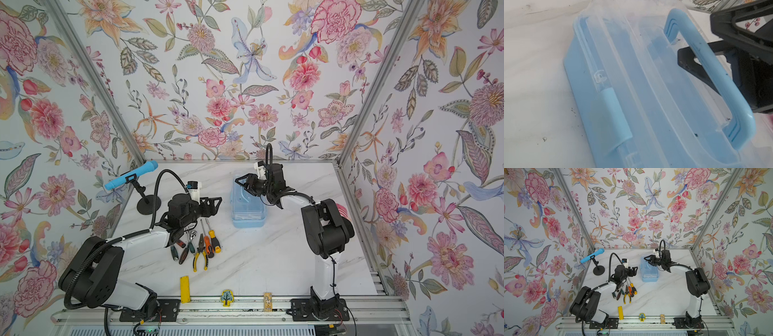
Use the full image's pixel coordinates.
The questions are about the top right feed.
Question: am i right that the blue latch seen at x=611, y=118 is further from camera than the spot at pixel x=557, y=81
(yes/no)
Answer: no

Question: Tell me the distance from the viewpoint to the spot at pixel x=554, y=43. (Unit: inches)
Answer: 12.2 in

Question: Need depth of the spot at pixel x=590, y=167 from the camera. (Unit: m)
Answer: 0.246 m

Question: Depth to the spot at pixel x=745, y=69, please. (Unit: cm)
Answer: 21.8 cm

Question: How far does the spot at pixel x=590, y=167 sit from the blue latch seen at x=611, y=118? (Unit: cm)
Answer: 7.8 cm

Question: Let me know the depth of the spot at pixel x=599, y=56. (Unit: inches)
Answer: 9.0 in

